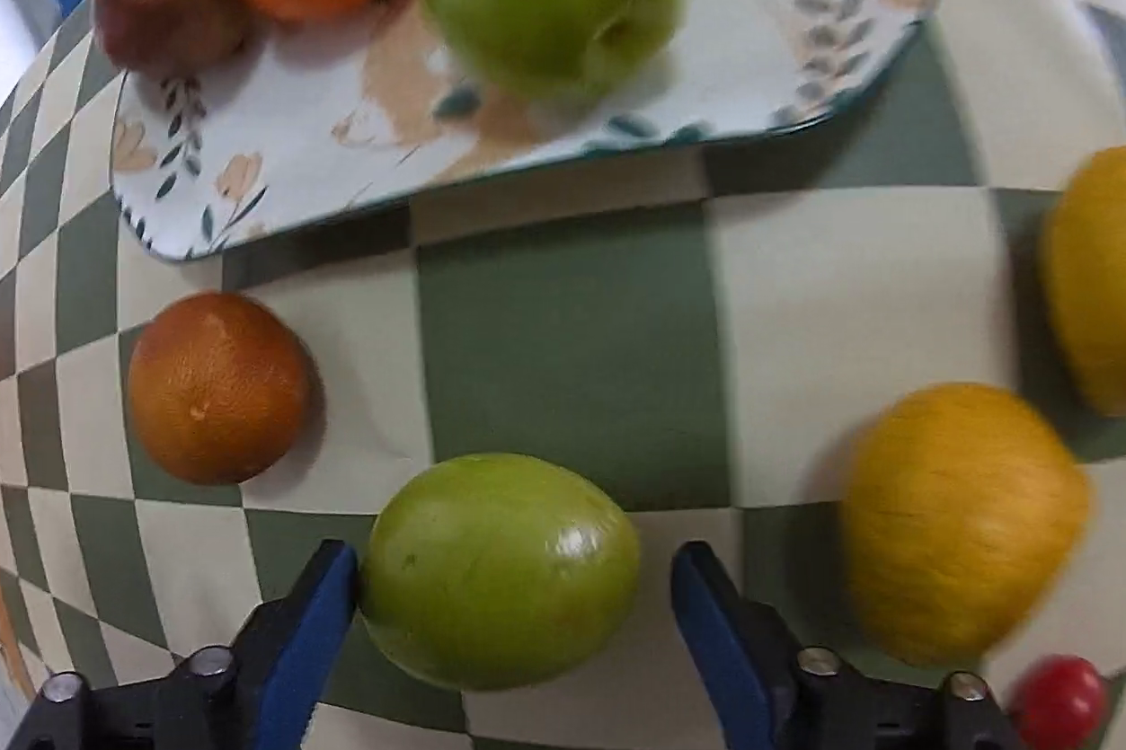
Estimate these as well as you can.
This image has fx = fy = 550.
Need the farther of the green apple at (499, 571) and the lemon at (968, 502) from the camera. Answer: The green apple
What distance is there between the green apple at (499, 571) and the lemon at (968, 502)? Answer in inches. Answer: 3.3 in
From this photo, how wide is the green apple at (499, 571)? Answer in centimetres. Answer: 5.7 cm
